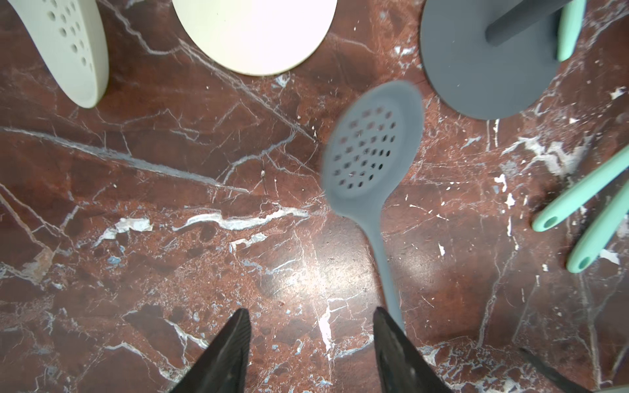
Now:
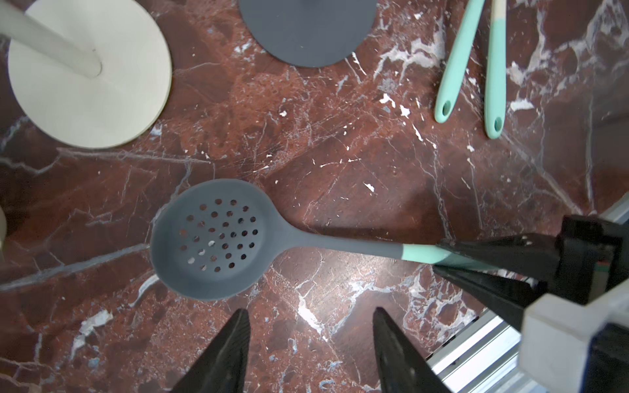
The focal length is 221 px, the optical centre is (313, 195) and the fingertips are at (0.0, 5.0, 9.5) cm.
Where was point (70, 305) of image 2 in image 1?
[118, 196]
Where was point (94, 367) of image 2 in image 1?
[112, 265]
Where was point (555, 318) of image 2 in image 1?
out of view
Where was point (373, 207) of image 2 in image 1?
[434, 269]
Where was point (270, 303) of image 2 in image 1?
[299, 299]
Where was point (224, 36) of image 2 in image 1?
[392, 29]
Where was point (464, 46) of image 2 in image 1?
[601, 179]
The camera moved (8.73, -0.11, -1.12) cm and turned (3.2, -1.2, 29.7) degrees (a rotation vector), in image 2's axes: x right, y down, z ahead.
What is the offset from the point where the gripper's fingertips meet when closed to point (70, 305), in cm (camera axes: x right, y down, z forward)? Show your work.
Same point in image 1: (118, 196)
Lens distortion: small
Corrected for the turn = (118, 196) rotated by (-3.2, 1.2, -29.7) degrees = (152, 303)
Shift in x = 152 - 70 = 82 px
Pixels from centre = 152 - 313 = -161 px
Depth = (focal length × move right - pixels from centre × move ahead) / shift = (221 × 8.73 - (-161) × (-1.12)) / 82 = (1929.33 - 180.32) / 82 = 1749.01 / 82 = 21.3 cm
Right of the camera ≈ -23.5 cm
Down from the camera ≈ 10.0 cm
From the fingertips = (right, down, depth) - fingertips = (-23.5, 10.0, 21.3) - (0.0, 5.0, 9.5) = (-23.5, 5.0, 11.8) cm
Between the fingers? no
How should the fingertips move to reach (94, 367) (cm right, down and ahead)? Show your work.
Same point in image 1: (112, 265)
Lens distortion: small
Corrected for the turn = (112, 265) rotated by (-3.2, 1.2, -29.7) degrees = (179, 369)
Shift in x = 179 - 94 = 85 px
Pixels from centre = 179 - 313 = -134 px
Depth = (focal length × move right - pixels from centre × move ahead) / shift = (221 × 8.73 - (-134) × (-1.12)) / 85 = (1929.33 - 150.08) / 85 = 1779.25 / 85 = 20.9 cm
Right of the camera ≈ -20.9 cm
Down from the camera ≈ 15.3 cm
From the fingertips = (right, down, depth) - fingertips = (-20.9, 15.3, 20.9) - (0.0, 5.0, 9.5) = (-20.9, 10.3, 11.4) cm
Between the fingers? no
